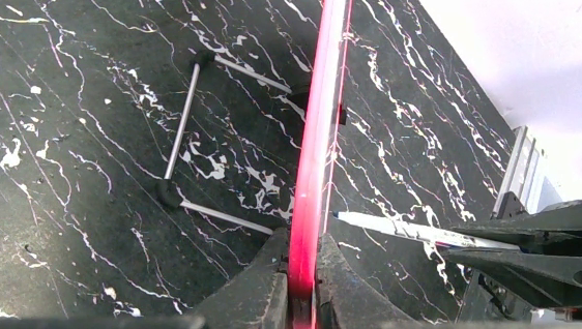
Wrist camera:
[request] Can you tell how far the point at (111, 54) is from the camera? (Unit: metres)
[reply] Depth: 0.368m.
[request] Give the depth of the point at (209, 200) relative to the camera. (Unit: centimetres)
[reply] About 37.3cm.
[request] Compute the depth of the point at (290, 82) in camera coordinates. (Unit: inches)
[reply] Close to 19.0in.
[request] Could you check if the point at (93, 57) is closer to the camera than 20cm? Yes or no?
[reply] no
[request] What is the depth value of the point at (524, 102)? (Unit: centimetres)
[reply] Maybe 77.9cm.
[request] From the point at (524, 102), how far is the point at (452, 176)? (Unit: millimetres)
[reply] approx 283mm
